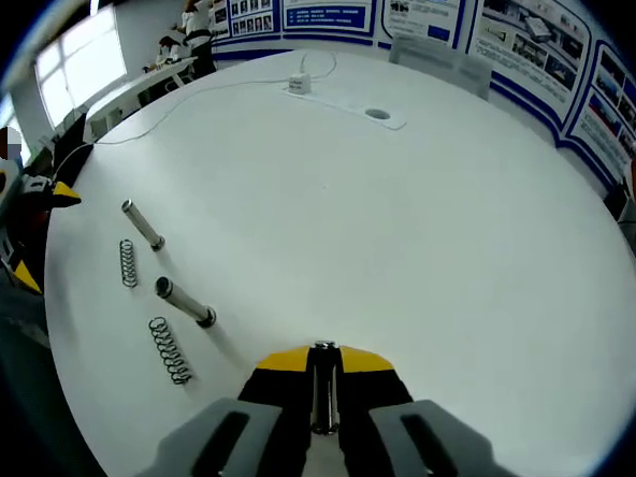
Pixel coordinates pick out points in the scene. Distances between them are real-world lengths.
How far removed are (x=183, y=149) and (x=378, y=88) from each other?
1.385ft

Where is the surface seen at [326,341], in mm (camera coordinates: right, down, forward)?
(5, 68, 138)

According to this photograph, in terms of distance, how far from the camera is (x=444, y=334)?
13.7 cm

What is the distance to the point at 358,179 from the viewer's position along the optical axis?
22.7 cm

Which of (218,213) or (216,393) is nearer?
(216,393)

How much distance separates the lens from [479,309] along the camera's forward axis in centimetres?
14.5

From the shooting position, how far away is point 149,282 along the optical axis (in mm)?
160

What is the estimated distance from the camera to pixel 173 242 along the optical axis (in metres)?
0.184

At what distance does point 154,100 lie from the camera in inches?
60.59

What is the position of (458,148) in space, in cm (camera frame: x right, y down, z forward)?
(21.6, -14.0, 28.1)

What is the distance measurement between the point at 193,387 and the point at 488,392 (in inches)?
8.57

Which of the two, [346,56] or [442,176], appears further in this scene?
[346,56]

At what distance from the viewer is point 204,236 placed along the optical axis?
187mm

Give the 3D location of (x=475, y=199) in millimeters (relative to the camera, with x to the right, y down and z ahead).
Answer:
(185, -47, 218)

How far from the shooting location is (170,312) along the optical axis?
14.6 cm

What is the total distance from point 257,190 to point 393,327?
0.576ft

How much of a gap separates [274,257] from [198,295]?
7.0 centimetres

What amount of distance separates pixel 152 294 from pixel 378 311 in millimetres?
187

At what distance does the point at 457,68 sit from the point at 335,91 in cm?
65.9

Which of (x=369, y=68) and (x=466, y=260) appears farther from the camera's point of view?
(x=369, y=68)

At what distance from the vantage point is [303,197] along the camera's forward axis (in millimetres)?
212

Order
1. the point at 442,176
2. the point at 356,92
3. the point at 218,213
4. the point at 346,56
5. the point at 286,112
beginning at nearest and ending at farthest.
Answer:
1. the point at 218,213
2. the point at 442,176
3. the point at 286,112
4. the point at 356,92
5. the point at 346,56

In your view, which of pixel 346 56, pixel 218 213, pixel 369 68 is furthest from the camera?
pixel 346 56
